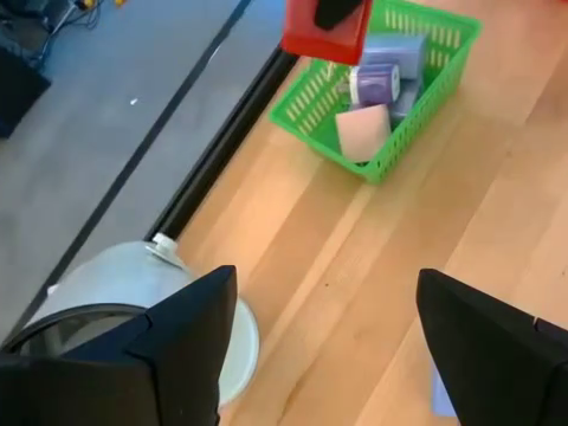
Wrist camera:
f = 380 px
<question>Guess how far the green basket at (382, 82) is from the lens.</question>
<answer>0.307 m</answer>
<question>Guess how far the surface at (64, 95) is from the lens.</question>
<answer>2.225 m</answer>
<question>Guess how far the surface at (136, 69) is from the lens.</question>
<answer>2.042 m</answer>
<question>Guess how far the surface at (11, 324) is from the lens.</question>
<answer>1.670 m</answer>
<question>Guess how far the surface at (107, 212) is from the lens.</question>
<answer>1.701 m</answer>
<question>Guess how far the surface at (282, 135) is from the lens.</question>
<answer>0.398 m</answer>
